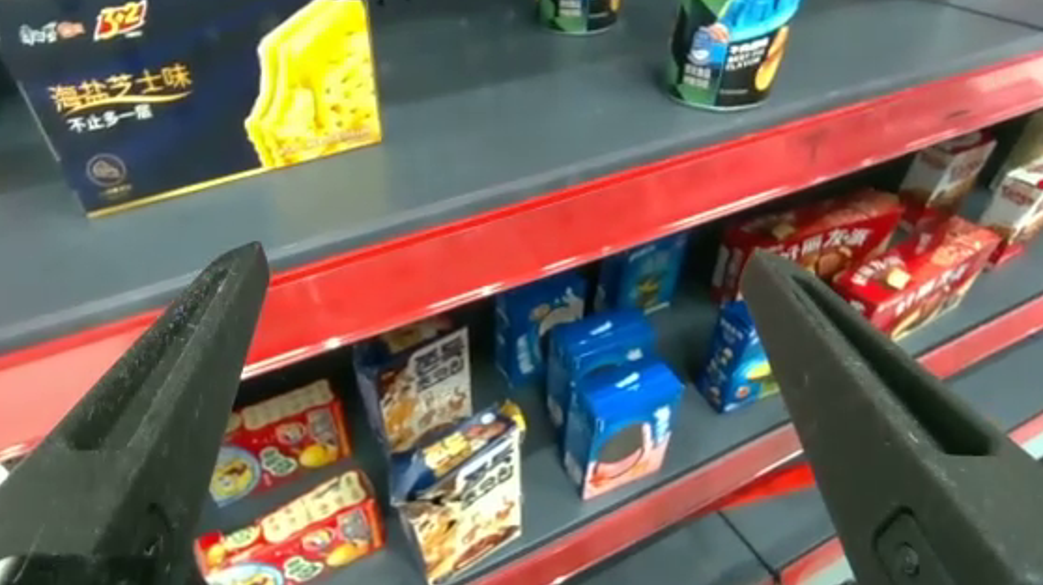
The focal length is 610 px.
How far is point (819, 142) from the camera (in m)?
0.343
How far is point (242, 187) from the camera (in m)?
0.302
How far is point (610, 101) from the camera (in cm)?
35.7
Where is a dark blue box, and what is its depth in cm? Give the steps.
Location: (187, 71)
Endpoints: (25, 100), (373, 29)
Span in pixels = √((373 - 25)² + (100 - 29)²) = 355 px
Real span ≈ 15.6 cm
Depth = focal length × real span / span in pixels = 610 × 15.6 / 355 = 26.8 cm
